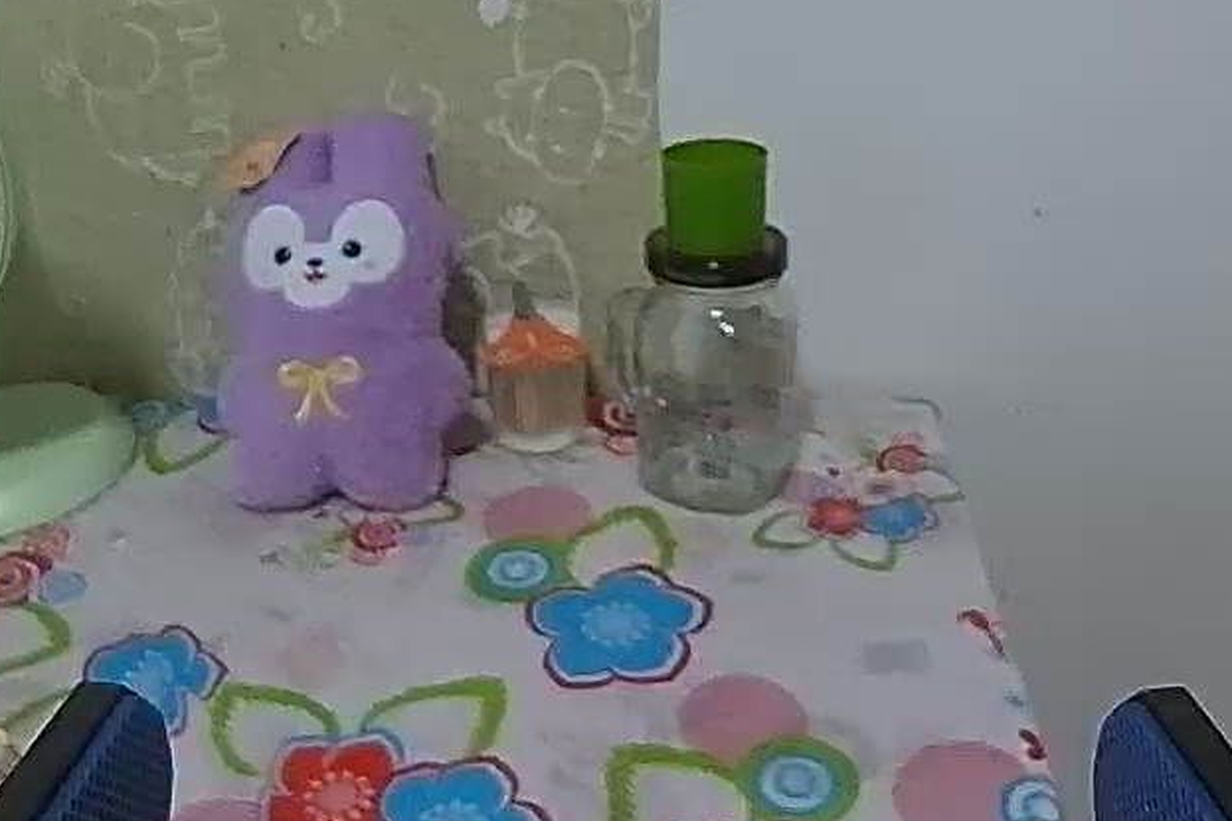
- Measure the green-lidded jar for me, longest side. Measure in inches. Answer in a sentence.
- My estimate is 7.5 inches.
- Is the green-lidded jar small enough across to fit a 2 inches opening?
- No.
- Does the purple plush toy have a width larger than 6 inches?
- No.
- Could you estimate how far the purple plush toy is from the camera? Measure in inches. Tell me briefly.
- 24.8 inches, roughly.
